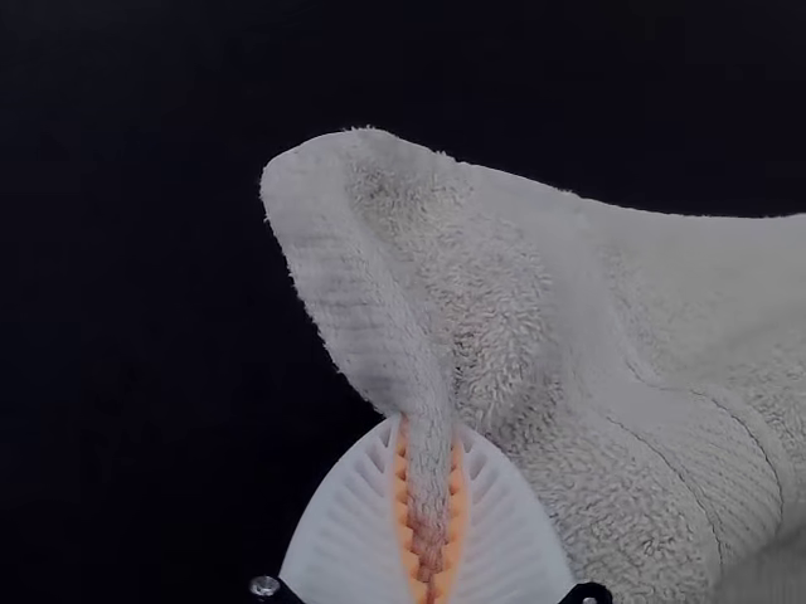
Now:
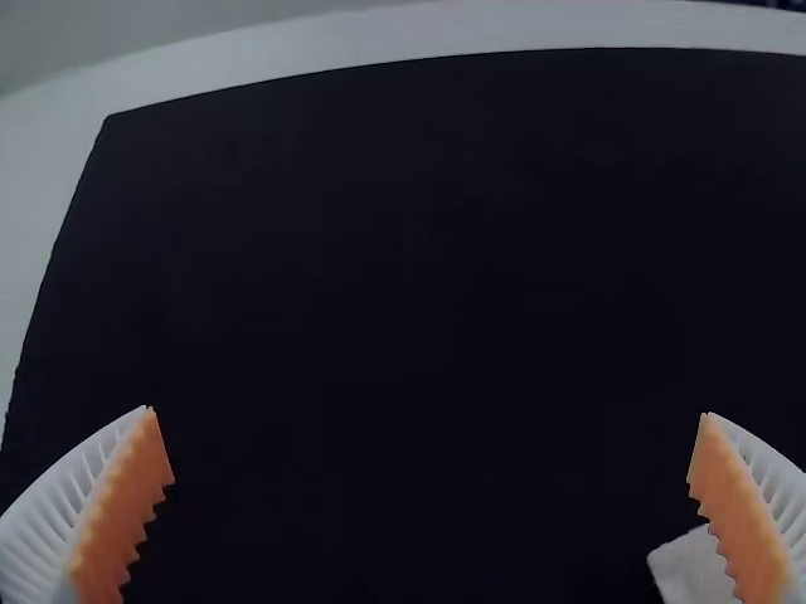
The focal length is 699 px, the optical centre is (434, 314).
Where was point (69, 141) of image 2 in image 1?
out of view
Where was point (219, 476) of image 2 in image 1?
out of view
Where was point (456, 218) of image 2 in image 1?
out of view
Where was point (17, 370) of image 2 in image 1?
out of view
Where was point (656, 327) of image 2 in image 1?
[553, 67]
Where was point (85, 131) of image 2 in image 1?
out of view
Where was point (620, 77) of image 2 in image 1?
out of view
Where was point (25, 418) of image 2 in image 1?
out of view
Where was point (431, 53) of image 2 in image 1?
out of view
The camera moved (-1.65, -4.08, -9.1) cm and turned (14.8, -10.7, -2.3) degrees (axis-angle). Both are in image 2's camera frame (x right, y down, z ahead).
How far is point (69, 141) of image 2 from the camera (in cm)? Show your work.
In image 1: out of view, so can't triangulate
Depth by eye ≈ 64.1 cm
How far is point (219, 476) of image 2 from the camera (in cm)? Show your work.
In image 1: out of view, so can't triangulate
Depth by eye ≈ 32.9 cm
